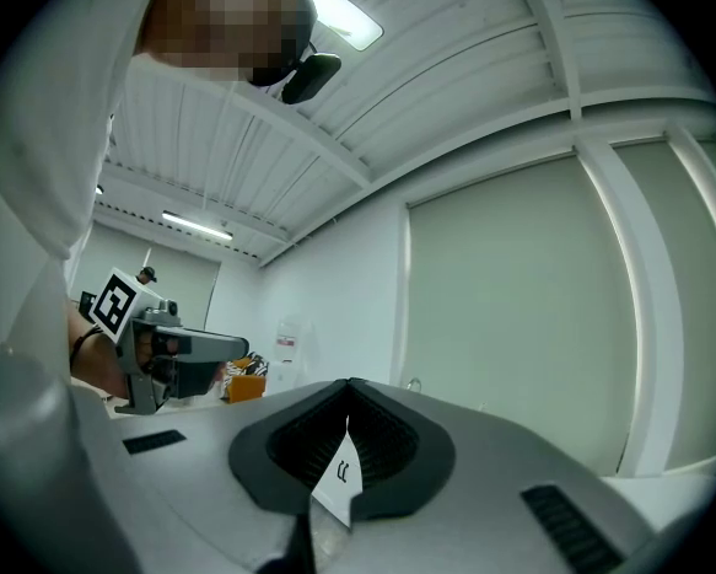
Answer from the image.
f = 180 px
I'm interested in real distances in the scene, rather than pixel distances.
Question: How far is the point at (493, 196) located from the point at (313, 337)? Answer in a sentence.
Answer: From the point at (493, 196) to the point at (313, 337) it is 220 cm.

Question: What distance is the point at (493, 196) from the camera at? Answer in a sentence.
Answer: Along the camera's viewing axis, the point at (493, 196) is 121 cm out.

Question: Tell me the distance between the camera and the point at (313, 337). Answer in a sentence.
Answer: The distance between the lens and the point at (313, 337) is 202 cm.

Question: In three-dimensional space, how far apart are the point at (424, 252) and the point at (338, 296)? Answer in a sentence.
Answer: Measured point to point, the point at (424, 252) and the point at (338, 296) are 96 cm apart.

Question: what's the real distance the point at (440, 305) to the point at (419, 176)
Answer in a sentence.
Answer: Going straight from the point at (440, 305) to the point at (419, 176) covers 123 cm.

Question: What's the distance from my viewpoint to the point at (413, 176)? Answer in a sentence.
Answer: The distance from the camera to the point at (413, 176) is 164 cm.

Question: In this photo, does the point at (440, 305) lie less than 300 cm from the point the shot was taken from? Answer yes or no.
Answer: Yes

